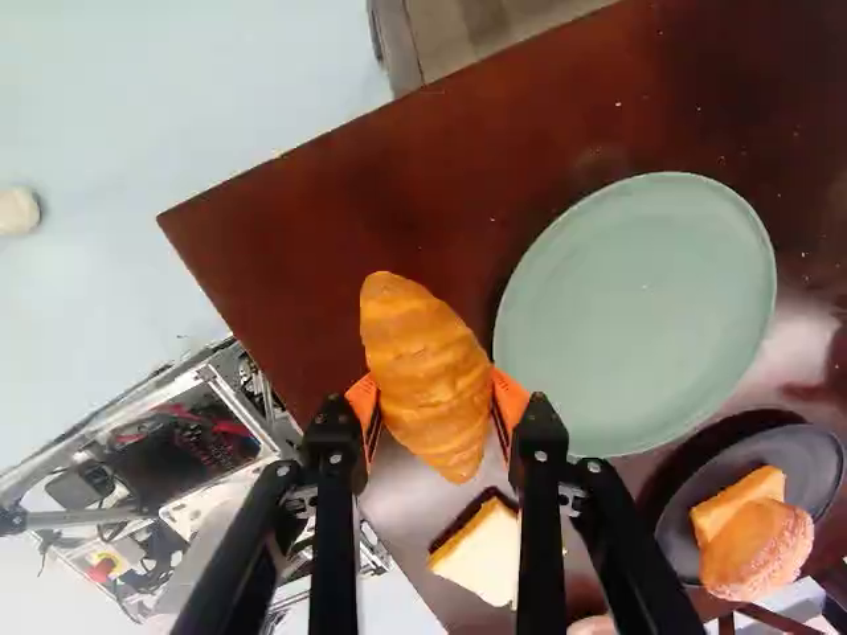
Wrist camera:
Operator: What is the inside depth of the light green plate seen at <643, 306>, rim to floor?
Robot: 1.3 cm
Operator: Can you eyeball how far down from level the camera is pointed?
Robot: 73 degrees
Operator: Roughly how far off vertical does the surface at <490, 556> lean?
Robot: 89 degrees
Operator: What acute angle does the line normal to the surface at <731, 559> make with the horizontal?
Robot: 6 degrees
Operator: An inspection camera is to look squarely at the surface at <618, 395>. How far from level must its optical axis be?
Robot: 88 degrees
